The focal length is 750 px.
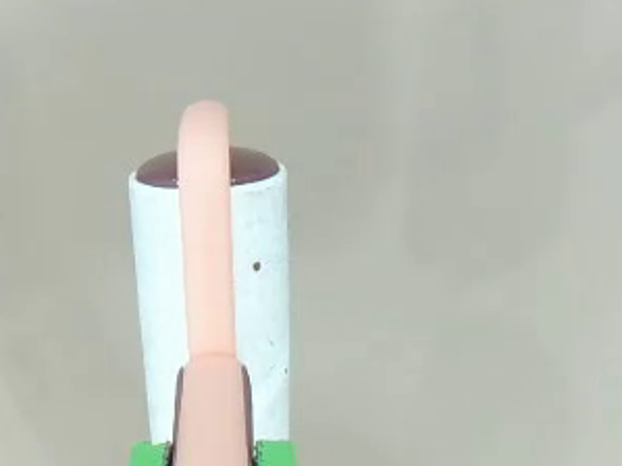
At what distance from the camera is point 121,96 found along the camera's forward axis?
13.27 inches

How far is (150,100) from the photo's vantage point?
0.338m

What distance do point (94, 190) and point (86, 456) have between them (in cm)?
13.5

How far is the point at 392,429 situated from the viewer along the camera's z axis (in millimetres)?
367

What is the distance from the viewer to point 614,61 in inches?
13.92

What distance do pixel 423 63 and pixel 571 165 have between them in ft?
0.289

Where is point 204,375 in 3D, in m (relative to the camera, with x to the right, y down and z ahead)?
(-0.022, 0.030, 0.156)

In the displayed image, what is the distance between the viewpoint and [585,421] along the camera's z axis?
1.233ft

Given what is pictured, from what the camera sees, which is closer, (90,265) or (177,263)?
(177,263)

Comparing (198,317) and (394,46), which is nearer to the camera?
(198,317)

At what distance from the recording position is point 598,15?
0.350 m

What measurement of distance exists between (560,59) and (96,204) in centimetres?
23.4

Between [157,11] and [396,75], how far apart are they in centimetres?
11.4

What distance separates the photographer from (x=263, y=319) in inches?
7.64

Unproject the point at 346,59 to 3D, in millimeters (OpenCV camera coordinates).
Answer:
(17, -80, 343)

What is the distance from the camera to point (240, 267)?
0.607 ft

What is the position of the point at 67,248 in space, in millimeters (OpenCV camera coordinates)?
(-114, 7, 345)

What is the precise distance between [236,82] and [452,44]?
0.103m

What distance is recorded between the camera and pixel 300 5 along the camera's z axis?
13.34 inches

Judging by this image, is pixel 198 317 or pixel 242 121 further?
pixel 242 121
